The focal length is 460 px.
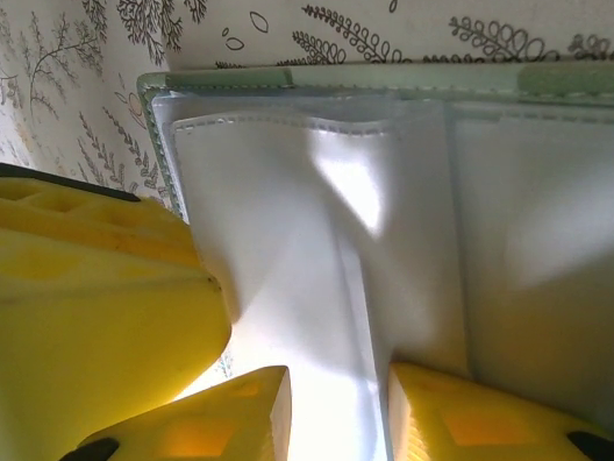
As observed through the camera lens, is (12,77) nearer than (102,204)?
No

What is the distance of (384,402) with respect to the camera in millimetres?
98

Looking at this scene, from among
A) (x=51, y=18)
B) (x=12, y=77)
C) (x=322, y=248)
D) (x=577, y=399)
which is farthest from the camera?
(x=12, y=77)

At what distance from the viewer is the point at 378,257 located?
81 millimetres

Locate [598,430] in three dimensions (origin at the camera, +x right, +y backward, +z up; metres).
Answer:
(0.041, -0.062, -0.028)

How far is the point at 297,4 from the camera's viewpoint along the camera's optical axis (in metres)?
0.077

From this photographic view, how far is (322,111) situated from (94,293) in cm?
4.6

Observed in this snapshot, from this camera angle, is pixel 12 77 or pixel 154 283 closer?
pixel 154 283

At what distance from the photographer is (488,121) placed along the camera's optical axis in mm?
59

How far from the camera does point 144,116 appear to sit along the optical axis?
133 mm

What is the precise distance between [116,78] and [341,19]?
99 millimetres

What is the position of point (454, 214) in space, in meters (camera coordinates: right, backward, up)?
(0.023, -0.069, 0.002)

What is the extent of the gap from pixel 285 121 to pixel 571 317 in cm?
5.7

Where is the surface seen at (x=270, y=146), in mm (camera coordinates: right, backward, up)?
(-7, -89, 16)

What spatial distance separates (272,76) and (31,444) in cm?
7.0

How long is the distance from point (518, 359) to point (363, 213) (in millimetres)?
35

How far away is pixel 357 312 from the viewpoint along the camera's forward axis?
9.1 centimetres

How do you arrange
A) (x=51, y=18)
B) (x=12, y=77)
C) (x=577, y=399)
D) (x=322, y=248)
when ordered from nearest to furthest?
(x=577, y=399)
(x=322, y=248)
(x=51, y=18)
(x=12, y=77)

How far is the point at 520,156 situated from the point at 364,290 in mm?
40

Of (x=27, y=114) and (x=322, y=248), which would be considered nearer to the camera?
(x=322, y=248)

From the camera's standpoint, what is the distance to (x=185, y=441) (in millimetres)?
67

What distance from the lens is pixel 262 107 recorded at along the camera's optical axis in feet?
0.290

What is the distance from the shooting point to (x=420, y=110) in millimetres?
66
